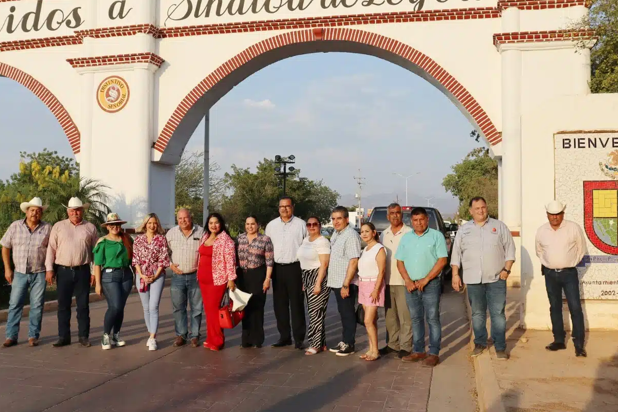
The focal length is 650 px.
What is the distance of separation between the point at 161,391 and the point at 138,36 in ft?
34.6

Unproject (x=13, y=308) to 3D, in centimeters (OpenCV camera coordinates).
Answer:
(-359, 124, 784)

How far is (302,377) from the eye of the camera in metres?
6.34

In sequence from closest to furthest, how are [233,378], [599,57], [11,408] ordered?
[11,408] < [233,378] < [599,57]

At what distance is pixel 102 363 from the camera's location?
6.95 metres

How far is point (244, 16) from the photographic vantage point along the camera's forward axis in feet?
47.0

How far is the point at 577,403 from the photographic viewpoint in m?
5.02

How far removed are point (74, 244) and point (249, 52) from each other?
25.1ft

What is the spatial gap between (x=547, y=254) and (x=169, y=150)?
991 centimetres

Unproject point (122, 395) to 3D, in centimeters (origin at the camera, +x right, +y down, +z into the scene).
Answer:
(-164, 166, 568)

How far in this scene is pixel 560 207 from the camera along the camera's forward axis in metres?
7.17

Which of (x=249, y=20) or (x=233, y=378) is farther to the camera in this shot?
(x=249, y=20)

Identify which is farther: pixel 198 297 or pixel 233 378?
pixel 198 297

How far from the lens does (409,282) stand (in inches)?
273

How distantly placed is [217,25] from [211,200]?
98.3 ft

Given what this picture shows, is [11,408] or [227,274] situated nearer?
[11,408]

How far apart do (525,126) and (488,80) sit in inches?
205

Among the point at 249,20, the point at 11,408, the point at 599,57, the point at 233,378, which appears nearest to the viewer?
the point at 11,408

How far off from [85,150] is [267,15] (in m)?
5.15

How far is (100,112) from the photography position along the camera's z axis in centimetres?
1481

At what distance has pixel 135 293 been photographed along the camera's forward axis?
13.8m

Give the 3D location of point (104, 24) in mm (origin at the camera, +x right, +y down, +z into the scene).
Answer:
(-4709, -4162, 14854)

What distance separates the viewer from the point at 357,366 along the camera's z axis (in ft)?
22.4
